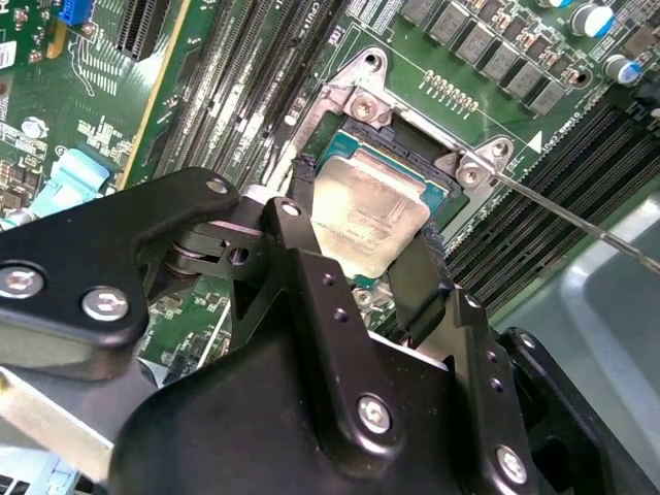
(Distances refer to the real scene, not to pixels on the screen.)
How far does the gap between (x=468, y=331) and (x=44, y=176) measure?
0.17 meters

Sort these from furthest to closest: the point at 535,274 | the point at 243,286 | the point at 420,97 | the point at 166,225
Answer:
the point at 535,274 > the point at 420,97 > the point at 243,286 > the point at 166,225

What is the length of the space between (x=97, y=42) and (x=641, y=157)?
190 mm

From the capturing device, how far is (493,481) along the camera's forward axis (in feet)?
0.20

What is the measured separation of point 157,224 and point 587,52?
0.14m

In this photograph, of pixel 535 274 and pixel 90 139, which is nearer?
pixel 90 139

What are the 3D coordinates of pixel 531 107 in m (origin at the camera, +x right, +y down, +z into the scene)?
(0.067, -0.045, 0.133)

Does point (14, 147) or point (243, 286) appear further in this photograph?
point (14, 147)

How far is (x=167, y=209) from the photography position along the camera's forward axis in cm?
8.8

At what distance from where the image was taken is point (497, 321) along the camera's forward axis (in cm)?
19.3

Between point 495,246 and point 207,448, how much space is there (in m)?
0.15

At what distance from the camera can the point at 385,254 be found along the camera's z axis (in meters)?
0.16

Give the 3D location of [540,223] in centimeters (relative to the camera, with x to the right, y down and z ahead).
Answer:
(8.6, -0.9, 16.4)

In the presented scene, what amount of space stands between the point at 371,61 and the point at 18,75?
0.12 meters

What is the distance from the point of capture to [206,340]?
0.21m

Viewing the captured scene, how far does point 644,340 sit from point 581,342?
0.070 feet

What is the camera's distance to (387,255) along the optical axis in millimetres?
157

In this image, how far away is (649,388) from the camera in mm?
132

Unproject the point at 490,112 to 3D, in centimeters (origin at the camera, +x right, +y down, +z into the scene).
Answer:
(5.6, -4.6, 14.0)

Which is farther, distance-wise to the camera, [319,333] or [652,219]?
[652,219]

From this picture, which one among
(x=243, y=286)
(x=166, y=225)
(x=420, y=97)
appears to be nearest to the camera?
(x=166, y=225)

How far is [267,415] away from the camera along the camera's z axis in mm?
61

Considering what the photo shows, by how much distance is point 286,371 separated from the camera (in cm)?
6.9
